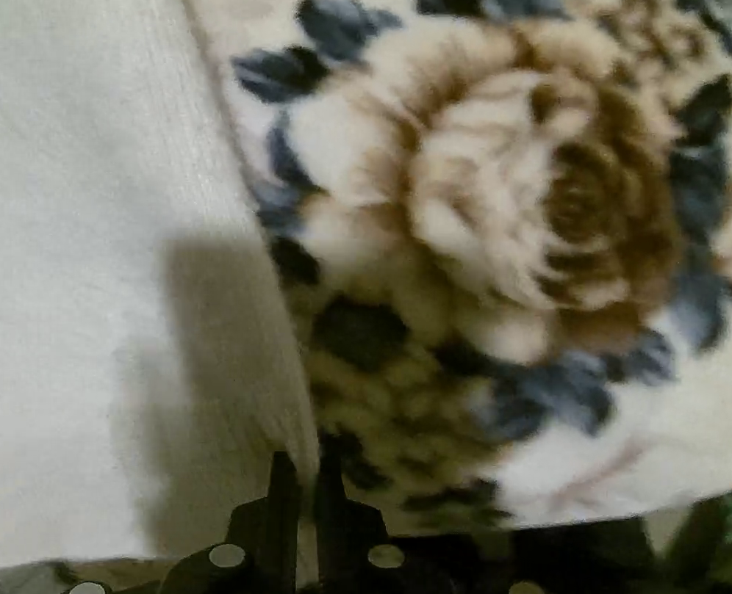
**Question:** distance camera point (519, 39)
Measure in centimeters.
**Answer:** 13.6 centimeters

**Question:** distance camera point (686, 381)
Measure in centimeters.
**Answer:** 14.5 centimeters

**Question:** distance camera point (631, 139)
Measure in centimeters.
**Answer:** 13.5 centimeters

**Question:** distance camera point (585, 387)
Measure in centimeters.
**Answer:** 15.7 centimeters

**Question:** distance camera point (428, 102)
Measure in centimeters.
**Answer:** 14.8 centimeters

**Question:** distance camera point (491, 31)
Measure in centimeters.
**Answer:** 13.7 centimeters

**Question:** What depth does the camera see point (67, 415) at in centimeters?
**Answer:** 18.5 centimeters

